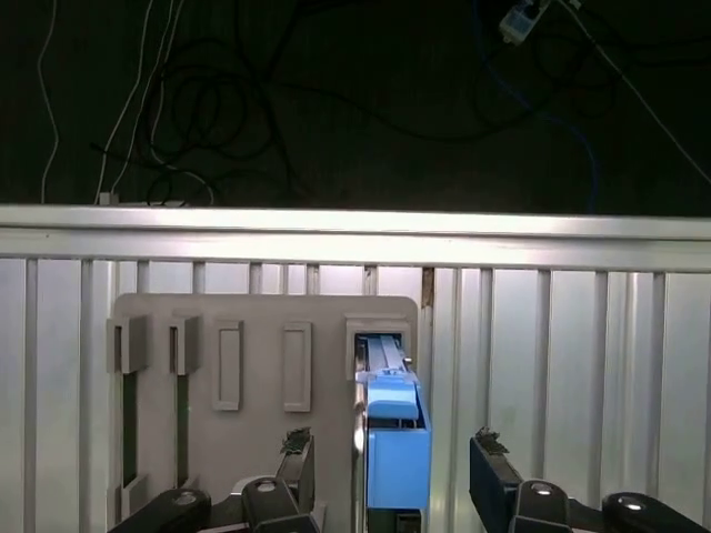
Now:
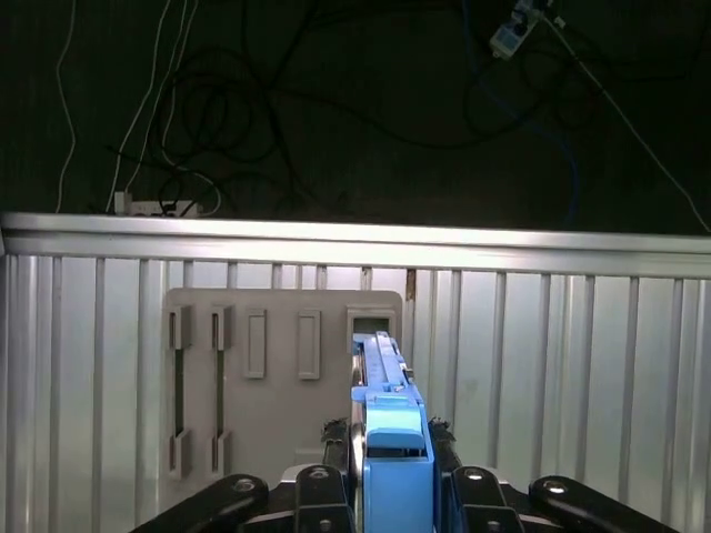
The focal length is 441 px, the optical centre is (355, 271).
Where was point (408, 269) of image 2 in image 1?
[424, 267]
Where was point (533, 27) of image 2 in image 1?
[546, 9]
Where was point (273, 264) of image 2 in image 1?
[251, 264]
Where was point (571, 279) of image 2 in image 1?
[634, 277]
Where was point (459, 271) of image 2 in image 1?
[489, 269]
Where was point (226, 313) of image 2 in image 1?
[188, 326]
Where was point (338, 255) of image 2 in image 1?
[333, 251]
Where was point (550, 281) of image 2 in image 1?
[607, 280]
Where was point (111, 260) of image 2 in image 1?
[46, 261]
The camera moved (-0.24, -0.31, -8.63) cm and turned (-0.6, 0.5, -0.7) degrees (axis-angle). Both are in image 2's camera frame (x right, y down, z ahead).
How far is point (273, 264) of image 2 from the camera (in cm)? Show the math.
Match in image 1: (251, 264)
Lens distortion: small
Without the rotation = (251, 264) rotated by (0.6, -0.5, 0.7) degrees = (247, 258)
Parallax in x = 247 − 273 = -26 px
Pixels from centre = 247 − 355 = -108 px
Depth = (focal length × move right − pixels from centre × move ahead) / parallax = (441 × (-0.24) − (-108) × (-8.63)) / (-26) = (-105.84 − 932.04) / (-26) = -1037.88 / (-26) = 39.9 cm
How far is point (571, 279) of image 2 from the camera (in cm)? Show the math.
Match in image 1: (634, 277)
Lens distortion: small
Without the rotation = (634, 277) rotated by (0.6, -0.5, 0.7) degrees = (629, 276)
Parallax in x = 629 − 571 = 58 px
Pixels from centre = 629 − 355 = 274 px
Depth = (focal length × move right − pixels from centre × move ahead) / parallax = (441 × (-0.24) − 274 × (-8.63)) / 58 = (-105.84 − (-2364.62)) / 58 = 2258.78 / 58 = 38.9 cm
